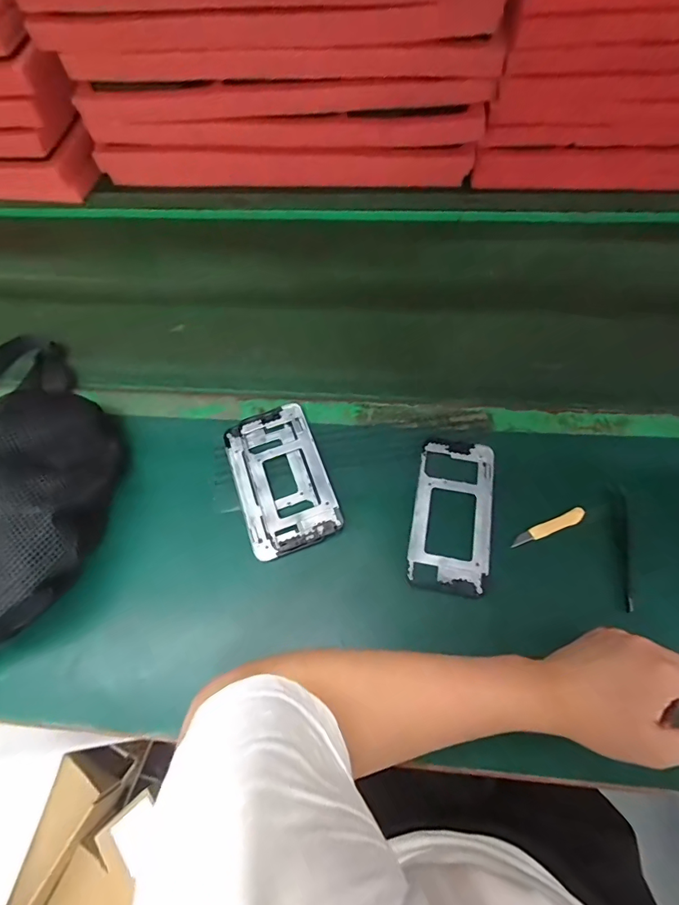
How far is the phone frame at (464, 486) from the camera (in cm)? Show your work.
Edges: (458, 443), (447, 591)
Physical size across the view: about 14.9 cm
Apparent size = sqrt((458 - 447)^2 + (591 - 443)^2) = 148 px
Focal length: about 420 px
Distance = focal length * physical size / apparent size = 420 * 14.9 / 148 = 42.3 cm
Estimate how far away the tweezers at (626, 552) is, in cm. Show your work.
Edges: (625, 494), (629, 613)
Physical size across the view: about 11.4 cm
Apparent size = sqrt((629 - 625)^2 + (613 - 494)^2) = 119 px
Distance = focal length * physical size / apparent size = 420 * 11.4 / 119 = 40.2 cm
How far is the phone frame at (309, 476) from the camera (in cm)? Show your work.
Edges: (254, 417), (303, 548)
Physical size across the view: about 15.0 cm
Apparent size = sqrt((303 - 254)^2 + (548 - 417)^2) = 140 px
Distance = focal length * physical size / apparent size = 420 * 15.0 / 140 = 45.0 cm
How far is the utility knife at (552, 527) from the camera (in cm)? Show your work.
Edges: (511, 545), (585, 512)
Physical size across the view: about 7.9 cm
Apparent size = sqrt((585 - 511)^2 + (545 - 512)^2) = 81 px
Distance = focal length * physical size / apparent size = 420 * 7.9 / 81 = 41.0 cm
